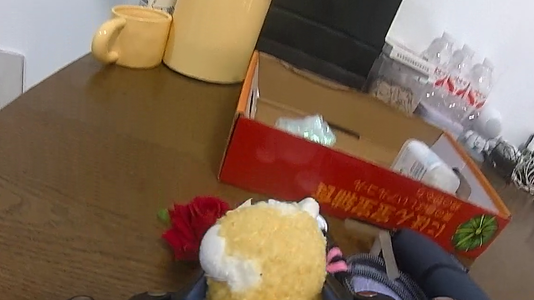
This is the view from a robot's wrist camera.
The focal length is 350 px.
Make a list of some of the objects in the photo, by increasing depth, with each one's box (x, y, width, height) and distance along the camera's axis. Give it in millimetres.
red flower: [162, 196, 68, 65]; 231 mm
red cardboard box: [219, 52, 292, 206]; 308 mm
white plastic bottle: [391, 139, 69, 55]; 401 mm
yellow mug: [91, 5, 81, 63]; 440 mm
clear plastic container: [364, 43, 68, 70]; 608 mm
clear plastic container: [415, 102, 49, 35]; 645 mm
clear water bottle: [421, 32, 34, 77]; 664 mm
clear water bottle: [466, 59, 28, 53]; 677 mm
clear water bottle: [434, 45, 40, 77]; 685 mm

